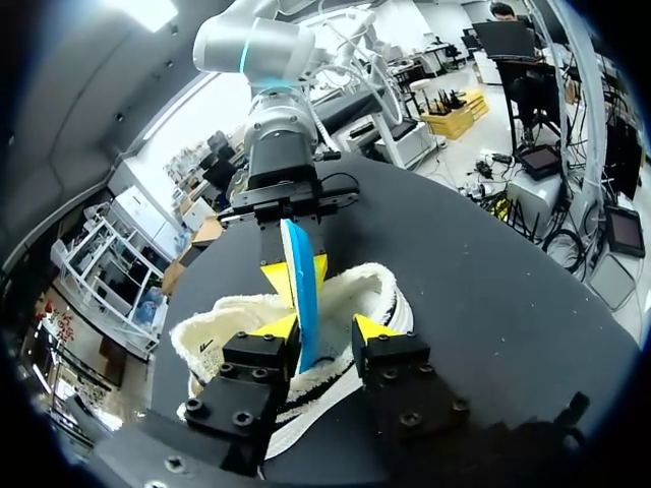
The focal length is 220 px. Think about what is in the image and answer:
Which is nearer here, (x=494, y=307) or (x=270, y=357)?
(x=270, y=357)

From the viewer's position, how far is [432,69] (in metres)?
3.83

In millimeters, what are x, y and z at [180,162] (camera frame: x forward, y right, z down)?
(3764, -3287, -1708)

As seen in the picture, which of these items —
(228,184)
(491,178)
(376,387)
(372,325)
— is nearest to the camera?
(376,387)

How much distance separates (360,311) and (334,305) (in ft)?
0.08

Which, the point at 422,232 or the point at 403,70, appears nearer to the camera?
the point at 422,232

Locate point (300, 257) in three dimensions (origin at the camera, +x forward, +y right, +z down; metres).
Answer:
(0.110, -0.014, 0.010)

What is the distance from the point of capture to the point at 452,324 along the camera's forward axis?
0.14 m

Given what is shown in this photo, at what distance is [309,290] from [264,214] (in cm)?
9.6

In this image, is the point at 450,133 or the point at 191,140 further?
the point at 191,140

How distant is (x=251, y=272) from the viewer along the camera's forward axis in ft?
1.14

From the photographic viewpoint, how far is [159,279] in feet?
8.97

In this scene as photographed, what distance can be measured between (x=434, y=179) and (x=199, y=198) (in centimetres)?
360.8

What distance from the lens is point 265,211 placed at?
7.03 inches

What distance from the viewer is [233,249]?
1.537 ft

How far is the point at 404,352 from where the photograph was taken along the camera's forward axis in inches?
2.81

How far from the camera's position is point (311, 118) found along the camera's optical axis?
0.24 m

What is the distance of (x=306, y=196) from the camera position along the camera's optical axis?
0.590 feet

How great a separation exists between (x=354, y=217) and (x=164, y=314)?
311.7cm

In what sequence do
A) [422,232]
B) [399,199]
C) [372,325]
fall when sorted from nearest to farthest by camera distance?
1. [372,325]
2. [422,232]
3. [399,199]

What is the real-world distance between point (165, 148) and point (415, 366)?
539.5 cm

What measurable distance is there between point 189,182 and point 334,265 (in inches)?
200.15

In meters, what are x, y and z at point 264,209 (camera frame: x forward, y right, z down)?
(0.177, -0.053, -0.024)
